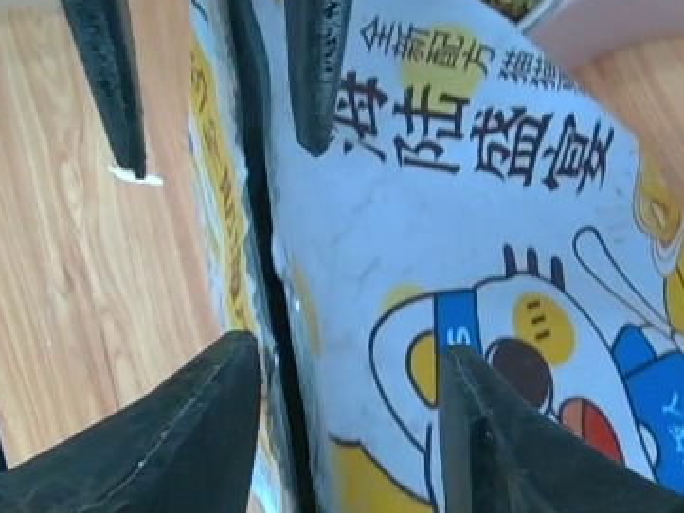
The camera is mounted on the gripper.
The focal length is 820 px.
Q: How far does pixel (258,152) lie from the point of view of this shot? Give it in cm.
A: Around 19.3 cm.
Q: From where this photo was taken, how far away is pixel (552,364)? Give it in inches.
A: About 9.0 in from the camera.
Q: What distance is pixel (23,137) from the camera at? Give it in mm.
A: I'd say 471 mm.
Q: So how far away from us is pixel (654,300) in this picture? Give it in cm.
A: Depth: 27.6 cm.
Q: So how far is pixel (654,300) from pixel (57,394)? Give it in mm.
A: About 311 mm apart.
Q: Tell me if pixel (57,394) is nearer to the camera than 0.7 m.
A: yes
